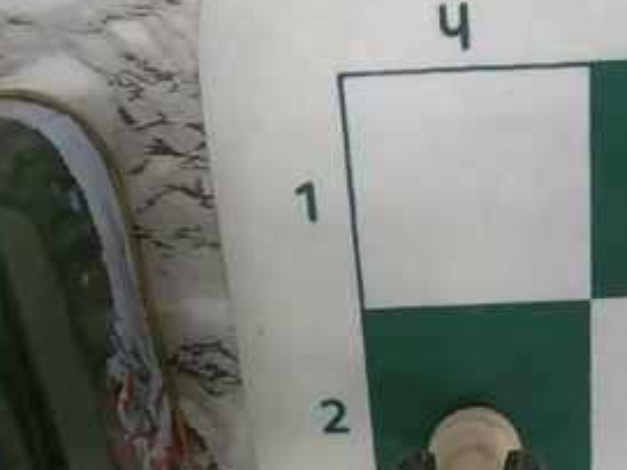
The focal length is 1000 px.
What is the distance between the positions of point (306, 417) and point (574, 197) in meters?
0.059

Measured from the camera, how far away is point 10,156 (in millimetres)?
140

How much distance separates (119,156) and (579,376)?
0.267 feet

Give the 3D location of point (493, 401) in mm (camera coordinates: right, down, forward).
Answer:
(30, 28, 166)

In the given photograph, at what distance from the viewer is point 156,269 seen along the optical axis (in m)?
0.171

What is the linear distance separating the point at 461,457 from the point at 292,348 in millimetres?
36

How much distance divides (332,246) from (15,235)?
0.163 feet

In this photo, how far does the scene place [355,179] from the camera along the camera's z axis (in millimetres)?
160

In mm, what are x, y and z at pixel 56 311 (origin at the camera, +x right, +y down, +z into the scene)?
(-32, 10, 139)

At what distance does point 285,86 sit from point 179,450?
6.4 centimetres

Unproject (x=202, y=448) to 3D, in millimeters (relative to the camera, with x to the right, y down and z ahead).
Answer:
(-19, 37, 179)

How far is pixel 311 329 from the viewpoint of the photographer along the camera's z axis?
16.8 centimetres

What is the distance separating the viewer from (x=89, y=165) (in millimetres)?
161

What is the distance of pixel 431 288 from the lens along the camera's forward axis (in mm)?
162

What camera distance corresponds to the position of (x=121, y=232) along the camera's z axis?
0.167 meters

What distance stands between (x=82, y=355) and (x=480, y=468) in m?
0.057

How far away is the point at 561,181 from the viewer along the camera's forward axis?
0.504 feet

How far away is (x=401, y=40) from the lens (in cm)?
15.3
